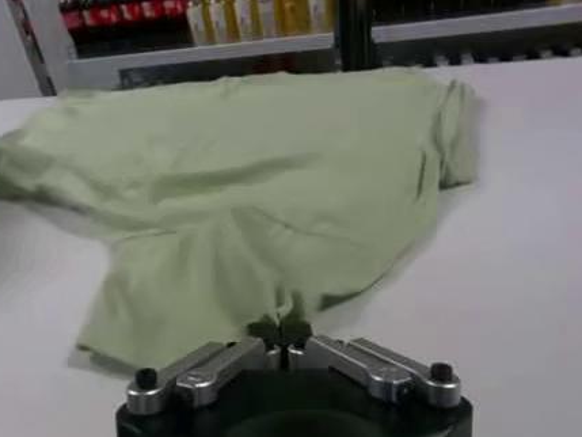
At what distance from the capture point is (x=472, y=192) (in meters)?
0.355

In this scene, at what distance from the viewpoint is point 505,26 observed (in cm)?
119.8

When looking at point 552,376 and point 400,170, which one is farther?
point 400,170

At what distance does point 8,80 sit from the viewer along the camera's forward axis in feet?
7.620

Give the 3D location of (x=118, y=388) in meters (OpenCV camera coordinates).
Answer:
(-0.095, 0.093, 0.238)

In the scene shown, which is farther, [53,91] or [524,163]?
[53,91]

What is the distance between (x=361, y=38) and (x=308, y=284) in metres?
1.098

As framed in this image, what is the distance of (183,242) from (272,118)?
23.8cm

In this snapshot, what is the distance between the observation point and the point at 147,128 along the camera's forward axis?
1.736 ft

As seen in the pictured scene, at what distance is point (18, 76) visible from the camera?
2.295 m

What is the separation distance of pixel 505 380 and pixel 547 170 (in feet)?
0.690

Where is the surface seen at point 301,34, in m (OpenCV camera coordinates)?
(0.030, -0.535, 1.328)

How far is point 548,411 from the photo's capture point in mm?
204

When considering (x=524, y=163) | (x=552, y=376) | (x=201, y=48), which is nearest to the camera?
(x=552, y=376)

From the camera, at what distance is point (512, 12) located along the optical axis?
1.182 metres

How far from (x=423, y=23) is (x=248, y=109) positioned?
0.883 metres

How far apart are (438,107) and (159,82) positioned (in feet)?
4.761

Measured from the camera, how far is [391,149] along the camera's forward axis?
1.360 feet

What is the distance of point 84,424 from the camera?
0.728ft

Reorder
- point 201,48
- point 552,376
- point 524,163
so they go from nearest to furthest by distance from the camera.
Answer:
point 552,376
point 524,163
point 201,48

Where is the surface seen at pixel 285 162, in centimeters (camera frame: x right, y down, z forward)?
(-0.5, -5.0, 40.5)

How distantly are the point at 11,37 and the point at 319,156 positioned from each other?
242.7 centimetres

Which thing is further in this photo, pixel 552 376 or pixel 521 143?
pixel 521 143
